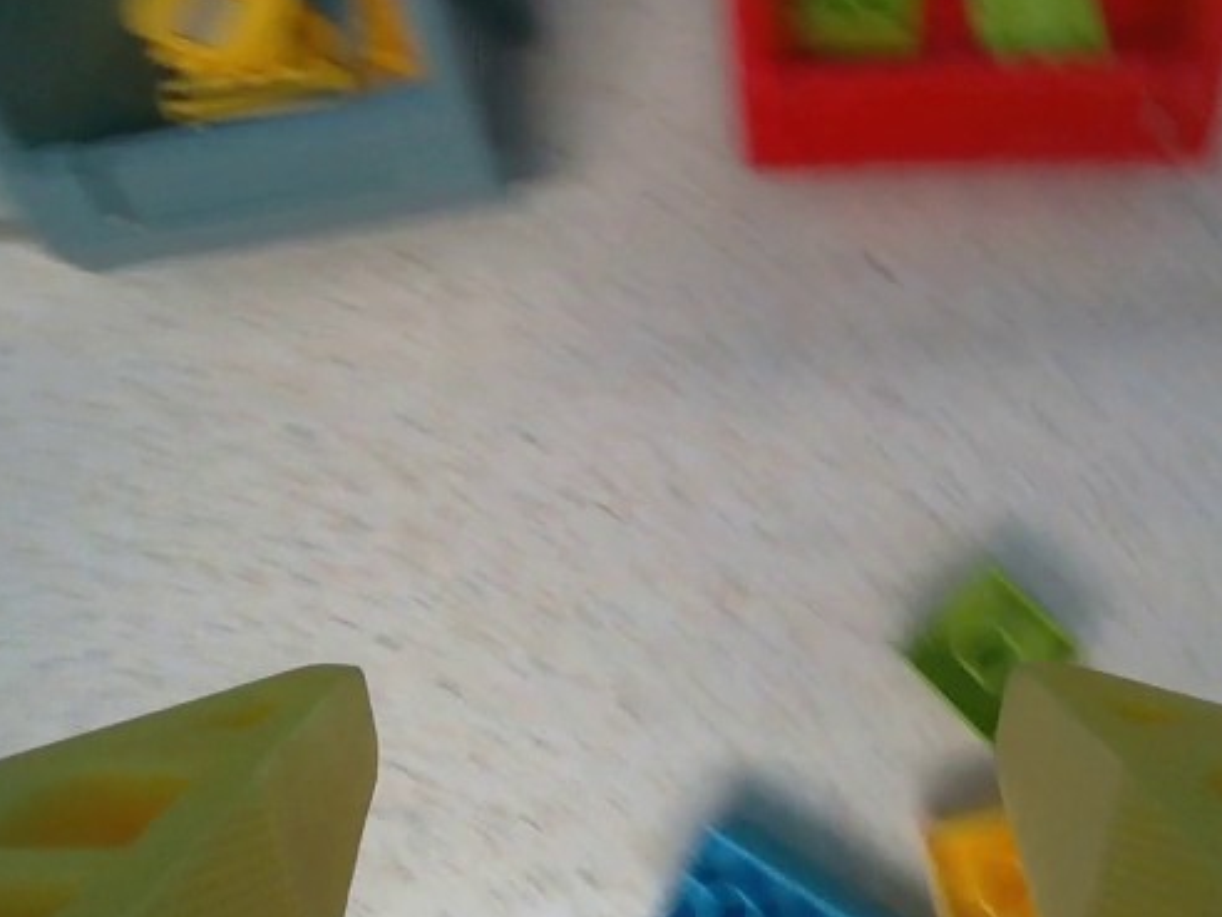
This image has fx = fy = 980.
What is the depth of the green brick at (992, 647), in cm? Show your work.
Actual size: about 3.0 cm
Edge pixels: (944, 696), (1034, 606)
Size in pixels = sqrt((1034 - 944)^2 + (696 - 606)^2) = 127 px
Distance = focal length * actual size / size in pixels = 980 * 3.0 / 127 = 23.1 cm
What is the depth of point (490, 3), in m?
0.30
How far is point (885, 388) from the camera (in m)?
0.27
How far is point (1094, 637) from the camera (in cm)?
24.3
